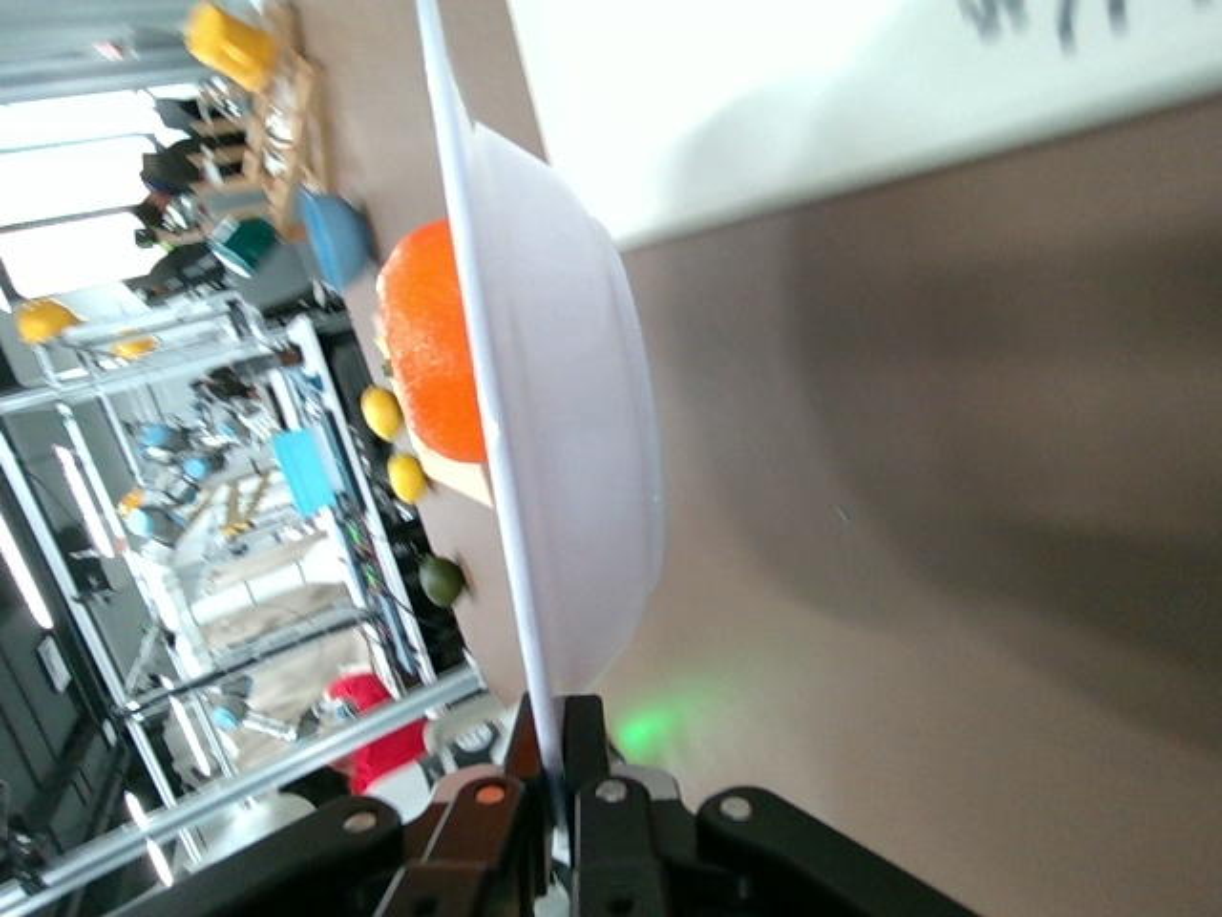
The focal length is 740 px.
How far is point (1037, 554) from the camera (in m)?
0.247
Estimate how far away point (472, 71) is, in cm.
51.1
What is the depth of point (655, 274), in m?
0.398
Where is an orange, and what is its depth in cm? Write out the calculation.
Location: (417, 281)
Edge pixels: (409, 234), (446, 458)
Span in the image = sqrt((446 - 409)**2 + (458 - 234)**2) = 227 px
Physical span ~ 6.3 cm
Depth = focal length * physical span / span in the image = 740 * 6.3 / 227 = 20.5 cm
